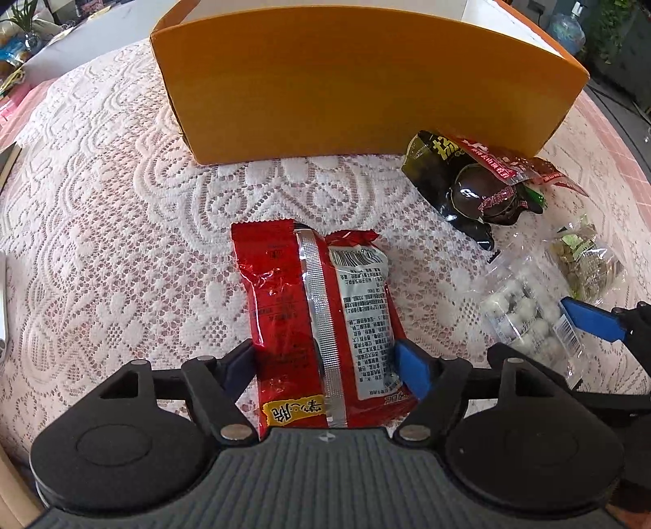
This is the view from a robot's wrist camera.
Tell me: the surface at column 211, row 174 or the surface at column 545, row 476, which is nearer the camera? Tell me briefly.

Should be the surface at column 545, row 476.

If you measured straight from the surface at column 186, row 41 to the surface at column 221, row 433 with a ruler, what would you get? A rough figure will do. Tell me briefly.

~7 inches

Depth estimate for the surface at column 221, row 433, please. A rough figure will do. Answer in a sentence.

The surface at column 221, row 433 sits about 2 inches away.

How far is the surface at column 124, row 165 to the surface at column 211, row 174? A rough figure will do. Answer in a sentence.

They're about 4 inches apart.

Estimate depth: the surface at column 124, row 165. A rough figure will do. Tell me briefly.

8 inches from the camera.

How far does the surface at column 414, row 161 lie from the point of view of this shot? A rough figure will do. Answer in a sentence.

That's 7 inches.

